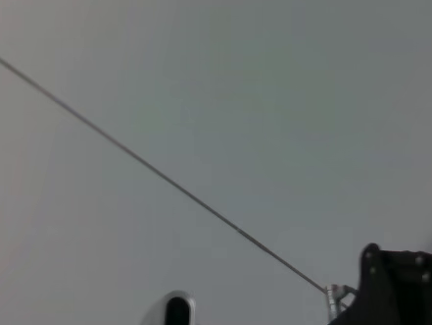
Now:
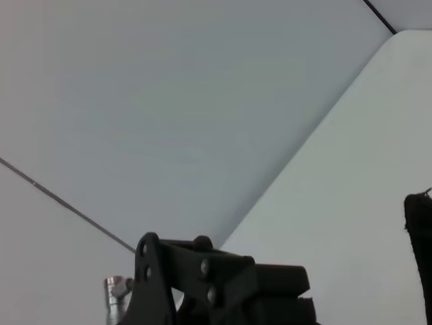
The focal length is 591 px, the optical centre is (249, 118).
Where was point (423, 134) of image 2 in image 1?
out of view
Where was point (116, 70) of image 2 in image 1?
[301, 129]
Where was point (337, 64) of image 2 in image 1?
out of view
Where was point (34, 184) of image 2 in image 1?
[240, 231]
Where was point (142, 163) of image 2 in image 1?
[329, 211]
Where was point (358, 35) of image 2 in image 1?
out of view
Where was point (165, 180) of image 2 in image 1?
[351, 226]
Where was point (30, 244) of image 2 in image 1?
[239, 285]
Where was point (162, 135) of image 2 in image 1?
[345, 185]
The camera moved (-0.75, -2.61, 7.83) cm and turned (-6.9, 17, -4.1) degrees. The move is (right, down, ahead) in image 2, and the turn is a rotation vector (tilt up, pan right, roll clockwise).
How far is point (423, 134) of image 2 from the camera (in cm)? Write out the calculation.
In image 1: out of view, so can't triangulate
Depth ≈ 55.7 cm
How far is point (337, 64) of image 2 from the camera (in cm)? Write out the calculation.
In image 1: out of view, so can't triangulate
Depth ≈ 73.3 cm
